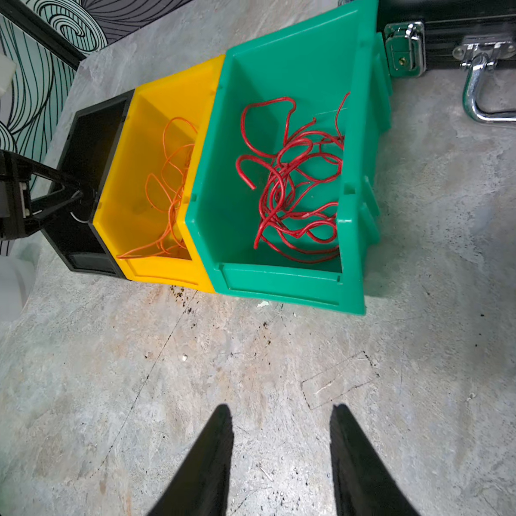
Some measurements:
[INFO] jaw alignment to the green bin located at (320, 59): Right by 0.03 metres and up by 0.11 metres
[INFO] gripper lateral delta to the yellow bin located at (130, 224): Left by 0.14 metres
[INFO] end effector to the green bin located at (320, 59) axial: 0.19 metres
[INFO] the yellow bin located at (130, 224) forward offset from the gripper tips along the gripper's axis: 0.21 metres
